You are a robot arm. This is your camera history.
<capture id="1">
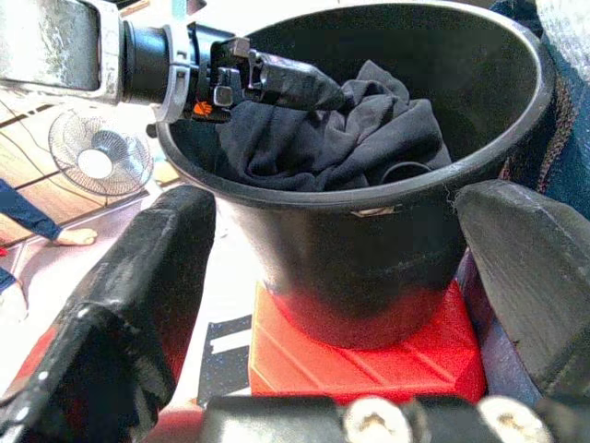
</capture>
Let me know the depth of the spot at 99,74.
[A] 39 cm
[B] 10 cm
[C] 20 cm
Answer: C
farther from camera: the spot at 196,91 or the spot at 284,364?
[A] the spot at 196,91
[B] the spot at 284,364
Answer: B
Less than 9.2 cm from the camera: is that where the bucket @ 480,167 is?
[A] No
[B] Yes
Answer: A
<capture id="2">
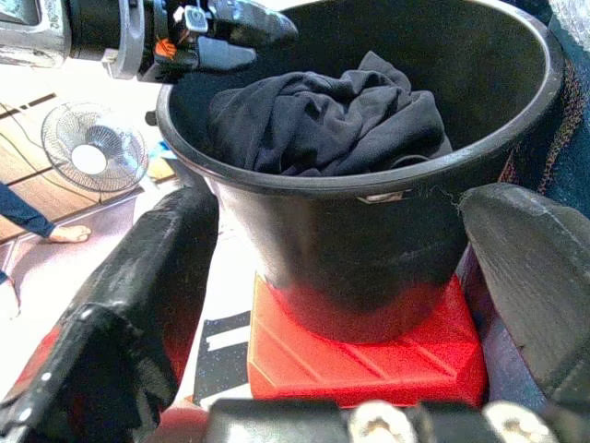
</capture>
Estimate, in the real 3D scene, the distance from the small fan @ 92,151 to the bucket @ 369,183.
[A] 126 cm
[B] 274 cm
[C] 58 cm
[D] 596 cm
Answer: A
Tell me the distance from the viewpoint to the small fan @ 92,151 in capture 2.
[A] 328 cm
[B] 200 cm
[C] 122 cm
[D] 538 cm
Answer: C
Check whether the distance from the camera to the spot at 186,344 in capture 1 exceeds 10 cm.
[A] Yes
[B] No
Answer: B
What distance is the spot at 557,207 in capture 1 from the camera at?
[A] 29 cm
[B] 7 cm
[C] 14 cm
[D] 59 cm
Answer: B
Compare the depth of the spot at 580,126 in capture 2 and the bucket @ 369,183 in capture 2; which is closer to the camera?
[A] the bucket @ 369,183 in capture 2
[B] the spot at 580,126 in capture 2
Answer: A
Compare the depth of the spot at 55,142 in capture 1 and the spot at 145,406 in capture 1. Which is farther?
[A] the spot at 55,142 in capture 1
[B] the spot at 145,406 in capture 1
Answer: A
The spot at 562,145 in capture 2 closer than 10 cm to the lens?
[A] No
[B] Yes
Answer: A
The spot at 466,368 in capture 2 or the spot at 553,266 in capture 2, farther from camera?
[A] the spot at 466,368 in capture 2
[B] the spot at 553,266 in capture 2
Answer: A
